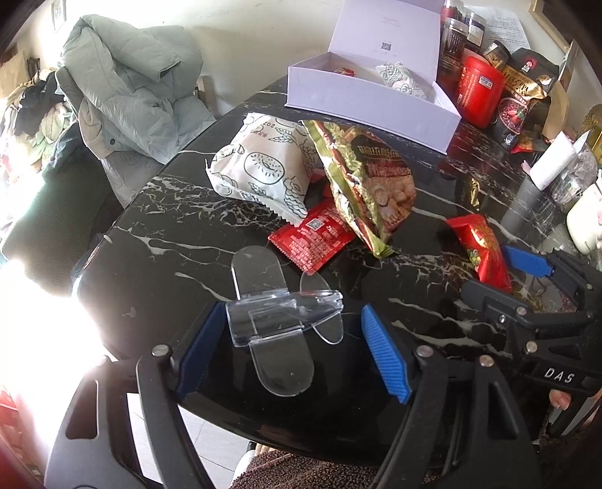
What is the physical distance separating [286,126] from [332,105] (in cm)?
14.6

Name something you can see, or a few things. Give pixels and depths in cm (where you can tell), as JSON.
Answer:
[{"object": "black marble table", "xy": [180, 240], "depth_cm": 14.9}, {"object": "white paper roll", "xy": [553, 158]}, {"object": "gold cereal bag", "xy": [369, 180], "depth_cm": 12.4}, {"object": "white doughnut-print bag", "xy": [263, 169], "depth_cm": 13.8}, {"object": "grey-green coat", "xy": [127, 87], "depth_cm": 41.0}, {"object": "clear plastic clip", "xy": [278, 320]}]

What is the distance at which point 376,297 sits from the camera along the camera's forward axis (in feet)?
0.43

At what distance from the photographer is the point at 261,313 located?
11.0 cm

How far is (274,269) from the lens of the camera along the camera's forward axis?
0.14m

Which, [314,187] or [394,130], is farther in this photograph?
[394,130]

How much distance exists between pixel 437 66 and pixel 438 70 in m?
0.05

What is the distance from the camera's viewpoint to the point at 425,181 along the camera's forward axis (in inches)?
7.85

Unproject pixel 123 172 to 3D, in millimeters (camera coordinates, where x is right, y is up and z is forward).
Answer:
(-493, 198, 514)

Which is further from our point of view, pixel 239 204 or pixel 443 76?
pixel 443 76

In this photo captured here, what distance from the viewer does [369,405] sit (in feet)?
0.31

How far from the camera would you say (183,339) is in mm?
78

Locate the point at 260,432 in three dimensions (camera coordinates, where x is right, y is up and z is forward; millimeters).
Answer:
(-17, -98, 87)

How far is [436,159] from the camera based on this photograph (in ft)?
0.75

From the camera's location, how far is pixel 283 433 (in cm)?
8.7

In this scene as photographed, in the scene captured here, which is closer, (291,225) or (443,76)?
(291,225)

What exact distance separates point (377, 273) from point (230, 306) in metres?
0.09

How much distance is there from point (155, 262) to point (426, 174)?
257 millimetres
